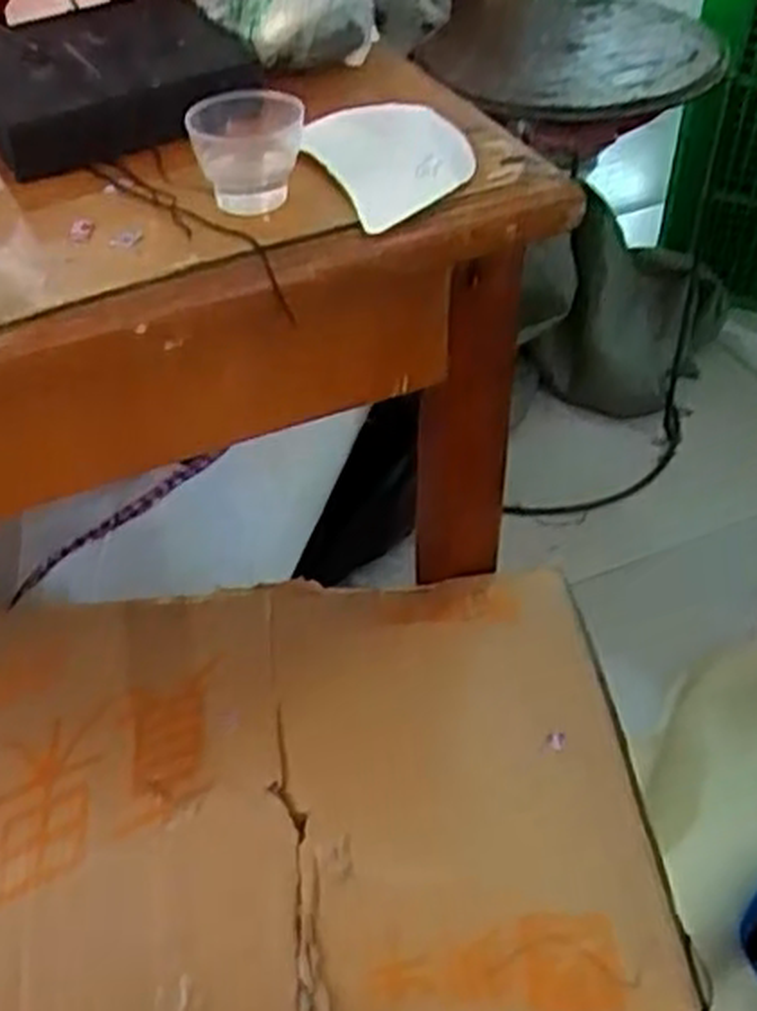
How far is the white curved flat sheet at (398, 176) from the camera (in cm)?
53.6
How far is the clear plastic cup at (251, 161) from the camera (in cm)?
51.0
